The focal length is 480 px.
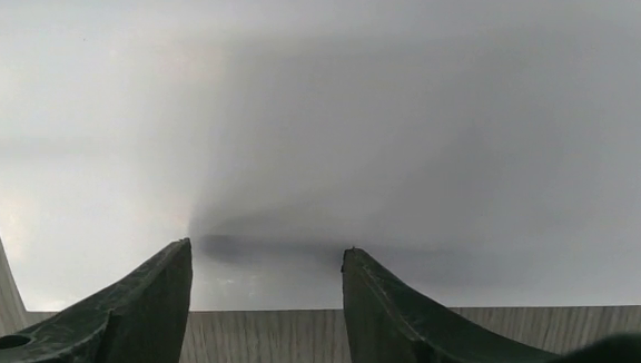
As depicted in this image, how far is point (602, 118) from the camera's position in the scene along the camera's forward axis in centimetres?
13.5

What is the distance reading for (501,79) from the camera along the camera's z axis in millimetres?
133

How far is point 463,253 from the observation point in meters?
0.151

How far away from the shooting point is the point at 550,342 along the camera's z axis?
16.1 centimetres

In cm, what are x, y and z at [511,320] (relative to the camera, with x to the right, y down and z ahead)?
(6.1, 4.4, 15.8)

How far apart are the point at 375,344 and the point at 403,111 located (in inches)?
2.54

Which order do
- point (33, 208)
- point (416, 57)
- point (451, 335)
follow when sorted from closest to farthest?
point (451, 335)
point (416, 57)
point (33, 208)

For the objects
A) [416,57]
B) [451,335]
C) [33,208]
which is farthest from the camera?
[33,208]

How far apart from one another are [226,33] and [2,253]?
0.112m

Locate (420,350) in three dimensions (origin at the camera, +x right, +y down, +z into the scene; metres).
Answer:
(0.015, 0.025, 0.073)

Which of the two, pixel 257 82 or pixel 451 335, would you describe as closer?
pixel 451 335

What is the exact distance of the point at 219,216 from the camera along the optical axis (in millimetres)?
150

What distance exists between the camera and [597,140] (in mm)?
137

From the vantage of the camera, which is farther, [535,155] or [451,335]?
[535,155]

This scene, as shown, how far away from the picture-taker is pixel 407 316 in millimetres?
89

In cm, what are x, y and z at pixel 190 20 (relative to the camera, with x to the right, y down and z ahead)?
(-3.5, -4.4, 13.0)

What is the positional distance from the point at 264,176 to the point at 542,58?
81 mm

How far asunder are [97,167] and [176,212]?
2.8 centimetres

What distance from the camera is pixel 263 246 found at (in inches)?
6.03

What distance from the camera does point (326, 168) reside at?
143mm

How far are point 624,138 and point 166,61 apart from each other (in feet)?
0.416

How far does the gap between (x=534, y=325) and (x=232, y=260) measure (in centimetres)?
10.0
